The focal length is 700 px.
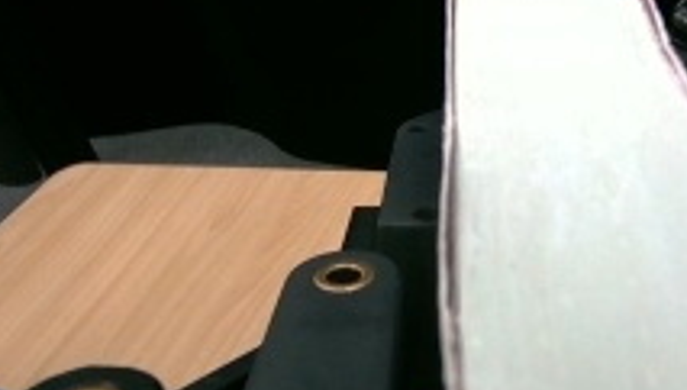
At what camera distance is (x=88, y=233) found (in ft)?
1.938

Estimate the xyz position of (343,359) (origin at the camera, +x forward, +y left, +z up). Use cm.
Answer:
(6.8, 0.0, -1.6)

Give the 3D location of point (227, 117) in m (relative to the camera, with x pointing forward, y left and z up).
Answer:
(1.532, 0.233, 0.162)

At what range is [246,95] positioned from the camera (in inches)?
57.64

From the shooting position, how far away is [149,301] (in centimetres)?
50.8

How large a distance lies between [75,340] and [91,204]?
0.527 ft

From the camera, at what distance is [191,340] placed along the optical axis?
468 mm

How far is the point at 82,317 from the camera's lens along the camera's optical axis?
510mm

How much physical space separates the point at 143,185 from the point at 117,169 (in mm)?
43

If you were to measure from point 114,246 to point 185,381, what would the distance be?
0.542ft

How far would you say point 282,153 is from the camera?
62.51 inches

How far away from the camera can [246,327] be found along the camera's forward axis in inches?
18.39

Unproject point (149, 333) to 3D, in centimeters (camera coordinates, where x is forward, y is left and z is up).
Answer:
(48.3, 12.1, -8.9)

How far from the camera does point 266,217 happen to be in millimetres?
556

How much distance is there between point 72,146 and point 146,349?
1.246 m

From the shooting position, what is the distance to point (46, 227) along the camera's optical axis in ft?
2.000
